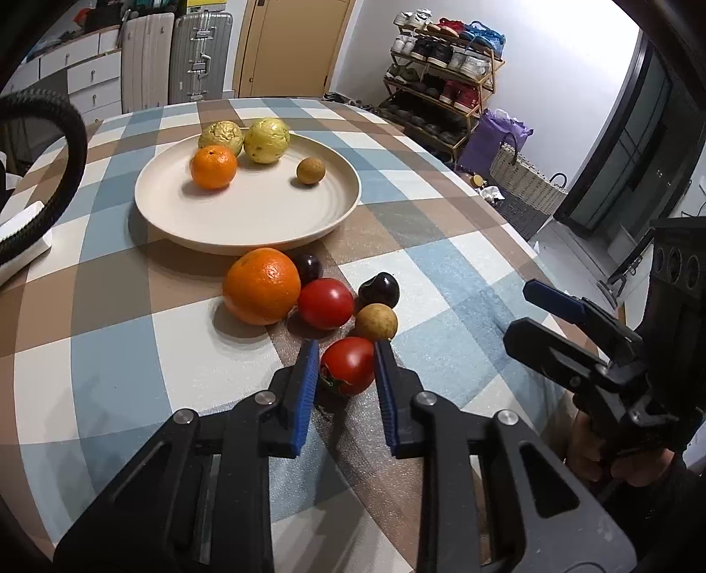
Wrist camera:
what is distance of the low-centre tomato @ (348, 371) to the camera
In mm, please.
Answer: 118 millimeters.
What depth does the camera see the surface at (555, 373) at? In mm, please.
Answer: 84 millimeters.
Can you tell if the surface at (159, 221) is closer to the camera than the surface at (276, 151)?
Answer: Yep.
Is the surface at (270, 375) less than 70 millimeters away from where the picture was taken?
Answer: Nope.
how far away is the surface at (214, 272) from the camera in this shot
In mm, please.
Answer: 164 millimeters.
